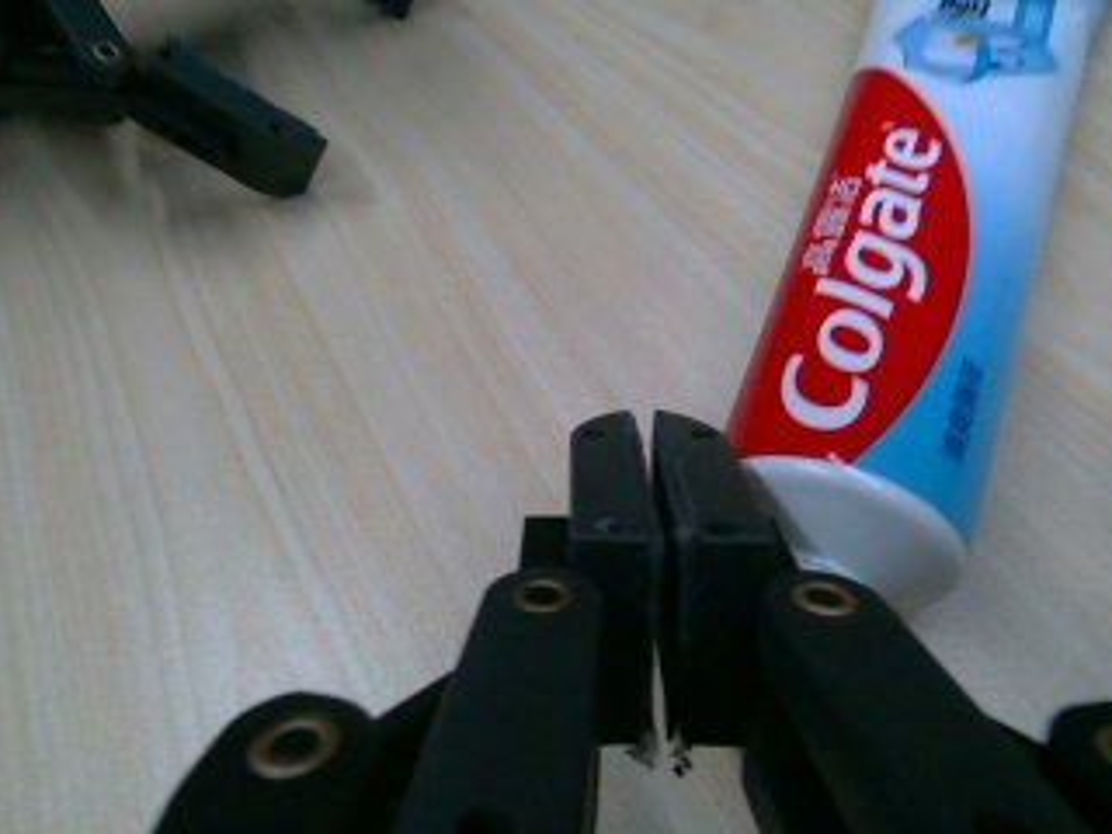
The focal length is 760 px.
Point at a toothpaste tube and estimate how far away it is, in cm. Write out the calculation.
Position in the image: (867, 415)
Opposite edges: (793, 252), (1022, 309)
Size in pixels = √((1022 - 793)² + (309 - 252)²) = 236 px
True size ≈ 3.9 cm
Distance = focal length × true size / size in pixels = 760 × 3.9 / 236 = 12.6 cm
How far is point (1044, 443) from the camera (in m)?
0.134
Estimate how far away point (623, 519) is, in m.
0.078
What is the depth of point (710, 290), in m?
0.164
